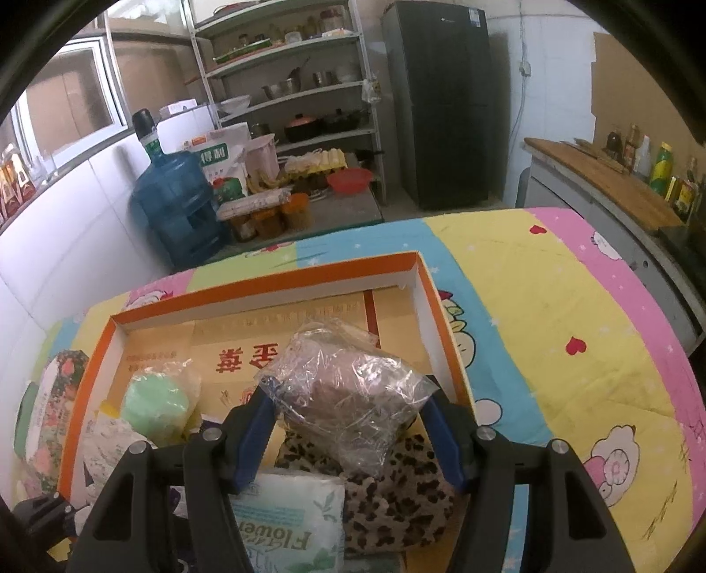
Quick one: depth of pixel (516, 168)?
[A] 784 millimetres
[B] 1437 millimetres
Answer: B
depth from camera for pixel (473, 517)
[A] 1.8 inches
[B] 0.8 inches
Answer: A
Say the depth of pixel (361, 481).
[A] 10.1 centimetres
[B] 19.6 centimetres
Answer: A
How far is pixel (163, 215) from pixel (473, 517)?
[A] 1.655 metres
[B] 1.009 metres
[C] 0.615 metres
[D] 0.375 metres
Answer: B
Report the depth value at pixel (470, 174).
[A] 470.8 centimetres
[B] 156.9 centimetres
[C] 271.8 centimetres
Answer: B
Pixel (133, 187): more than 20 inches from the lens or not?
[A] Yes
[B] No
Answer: A
